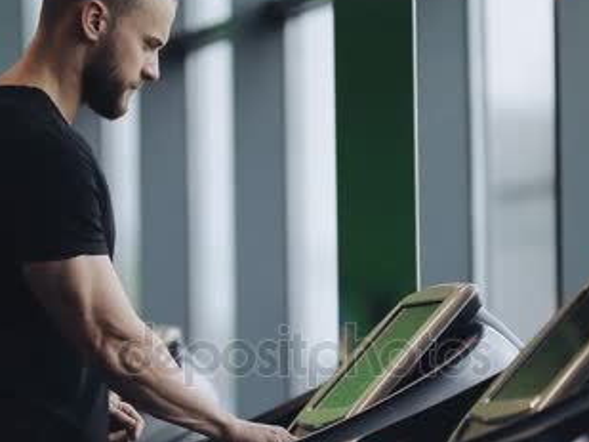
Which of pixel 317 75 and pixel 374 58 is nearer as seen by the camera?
pixel 374 58

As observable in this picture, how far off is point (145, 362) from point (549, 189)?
15.6 feet

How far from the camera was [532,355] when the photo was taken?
349 cm

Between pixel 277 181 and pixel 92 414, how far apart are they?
700 centimetres

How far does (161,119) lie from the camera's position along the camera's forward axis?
11.9 m

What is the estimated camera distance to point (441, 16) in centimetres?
851

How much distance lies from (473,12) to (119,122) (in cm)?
415

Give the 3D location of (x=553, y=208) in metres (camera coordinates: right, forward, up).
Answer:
(0.74, 8.07, 0.04)

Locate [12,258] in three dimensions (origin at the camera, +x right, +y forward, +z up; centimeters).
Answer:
(-36, 362, -5)

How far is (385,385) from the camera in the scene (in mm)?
4055

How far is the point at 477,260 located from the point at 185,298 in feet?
10.6

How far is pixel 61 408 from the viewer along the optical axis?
11.9 ft

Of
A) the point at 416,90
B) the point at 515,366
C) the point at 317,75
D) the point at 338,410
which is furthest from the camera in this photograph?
the point at 317,75

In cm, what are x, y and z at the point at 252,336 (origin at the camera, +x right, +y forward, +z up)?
(-16, 1088, -44)

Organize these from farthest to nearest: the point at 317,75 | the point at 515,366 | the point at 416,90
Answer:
1. the point at 317,75
2. the point at 416,90
3. the point at 515,366

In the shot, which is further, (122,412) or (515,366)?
(122,412)

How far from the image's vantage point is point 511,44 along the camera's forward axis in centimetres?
857

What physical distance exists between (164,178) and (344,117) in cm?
352

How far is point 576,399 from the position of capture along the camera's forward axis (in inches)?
118

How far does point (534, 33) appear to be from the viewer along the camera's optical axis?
843cm

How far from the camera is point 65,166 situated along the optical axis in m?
3.59

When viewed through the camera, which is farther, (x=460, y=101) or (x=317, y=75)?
(x=317, y=75)

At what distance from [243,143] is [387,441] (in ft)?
23.3
